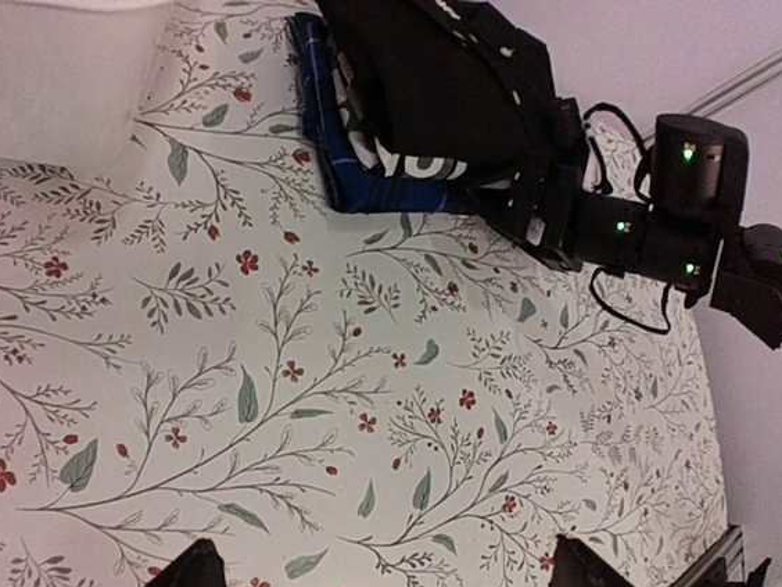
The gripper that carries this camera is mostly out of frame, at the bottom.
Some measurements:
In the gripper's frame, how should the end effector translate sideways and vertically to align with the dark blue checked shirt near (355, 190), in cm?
2.5 cm left, 3.1 cm up
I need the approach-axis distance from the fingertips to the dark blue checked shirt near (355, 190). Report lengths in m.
About 0.294 m
